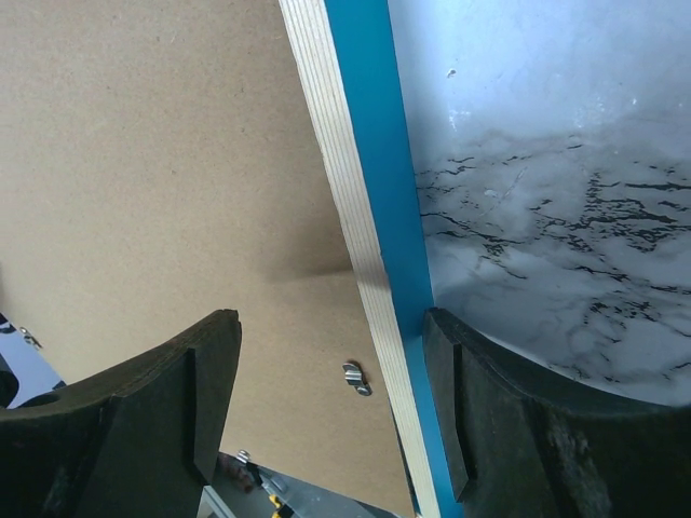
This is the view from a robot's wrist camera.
Depth of the metal turn clip located at (358, 379) from the viewer (m)?
0.174

How far does pixel (322, 382) lie from the point of view of this shot (m)?
0.191

Is pixel (186, 112) at less than 0.22 m from the camera? (Y/N)
Y

how far away is the board located at (161, 161) from the camera in this shot
Answer in m.
0.158

What's farther from the viewpoint: pixel (29, 289) or pixel (536, 120)?
pixel (29, 289)

Roughly how much farther back than pixel (604, 111) is pixel (300, 351) (m)?
0.103

Compute the depth of pixel (584, 105) in camera coordinates. Answer in m.
0.084

